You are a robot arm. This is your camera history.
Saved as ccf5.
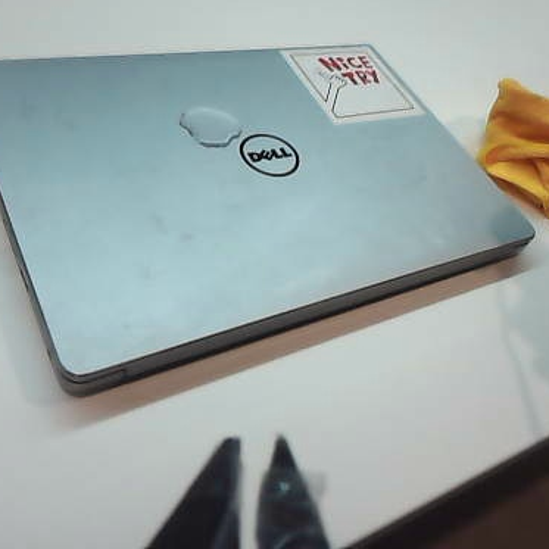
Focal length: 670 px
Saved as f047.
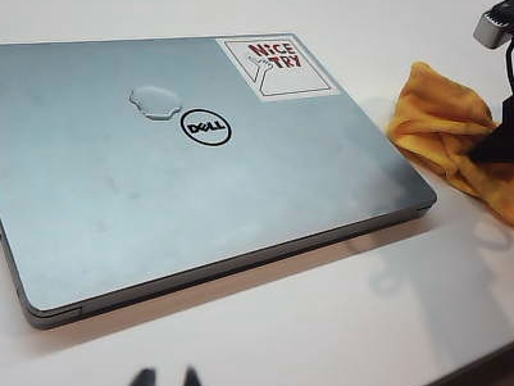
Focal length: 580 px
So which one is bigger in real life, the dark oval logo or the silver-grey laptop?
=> the silver-grey laptop
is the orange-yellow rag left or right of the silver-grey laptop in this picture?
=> right
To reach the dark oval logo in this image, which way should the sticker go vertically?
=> down
